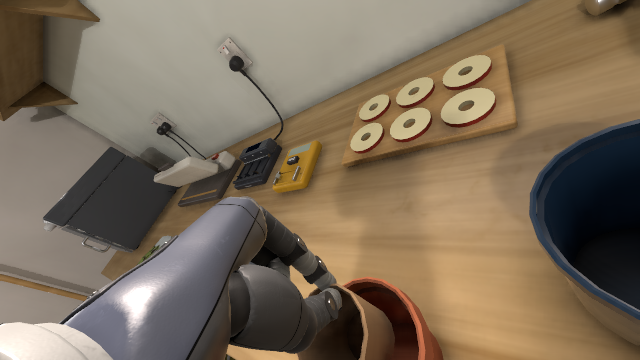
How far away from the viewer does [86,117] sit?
1242 mm

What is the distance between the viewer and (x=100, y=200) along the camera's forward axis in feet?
3.218

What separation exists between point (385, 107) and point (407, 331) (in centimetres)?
35.7

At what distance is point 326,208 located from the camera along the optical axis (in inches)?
17.05

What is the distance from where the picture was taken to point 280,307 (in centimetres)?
9.5

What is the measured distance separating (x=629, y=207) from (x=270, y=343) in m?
0.258

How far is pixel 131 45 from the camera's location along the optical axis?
2.466 feet

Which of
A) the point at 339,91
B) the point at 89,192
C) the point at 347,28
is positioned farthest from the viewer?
the point at 89,192

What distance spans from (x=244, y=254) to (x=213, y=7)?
0.680m

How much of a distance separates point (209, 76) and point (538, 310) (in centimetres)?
87.8

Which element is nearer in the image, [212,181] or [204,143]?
[212,181]

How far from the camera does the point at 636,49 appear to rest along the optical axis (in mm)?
264

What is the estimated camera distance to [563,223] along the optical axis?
0.175 metres

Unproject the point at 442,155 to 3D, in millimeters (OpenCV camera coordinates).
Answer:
(170, -34, 343)

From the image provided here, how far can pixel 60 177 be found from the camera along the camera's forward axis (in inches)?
48.16

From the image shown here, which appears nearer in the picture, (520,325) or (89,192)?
(520,325)

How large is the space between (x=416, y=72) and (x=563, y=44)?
8.57 inches

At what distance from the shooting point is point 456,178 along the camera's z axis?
1.016ft

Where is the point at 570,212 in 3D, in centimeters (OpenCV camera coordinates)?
(17.8, 2.3, 17.6)

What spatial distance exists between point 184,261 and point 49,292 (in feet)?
5.290

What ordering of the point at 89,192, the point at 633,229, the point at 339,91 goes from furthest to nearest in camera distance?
the point at 89,192 → the point at 339,91 → the point at 633,229

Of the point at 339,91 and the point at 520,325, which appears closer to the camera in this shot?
the point at 520,325

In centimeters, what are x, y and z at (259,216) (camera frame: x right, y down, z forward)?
(-3.2, 1.9, 13.0)
